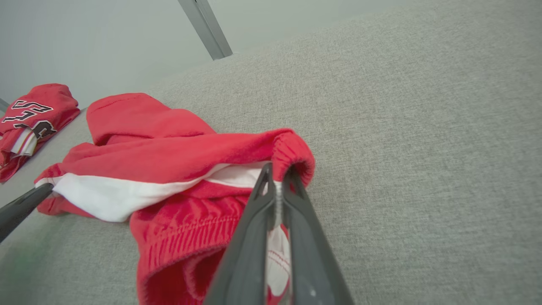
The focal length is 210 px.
<question>Measure the surface at (110, 279) to the surface at (406, 95), straight line.</question>
<answer>28.6 centimeters</answer>
<question>Is it the case that the surface at (110, 279) is closer to the camera than the surface at (45, 128)? True or false?</question>
<answer>true</answer>
<question>For the surface at (413, 178) and the surface at (244, 147), whose distance to the camera is larger?</question>
<answer>the surface at (413, 178)</answer>
<question>The surface at (96, 119) vs the surface at (406, 95), which is nearer the lens?</question>
<answer>the surface at (406, 95)</answer>
<question>From the camera, how far is the surface at (358, 201)?</question>
<answer>13.8 centimeters</answer>
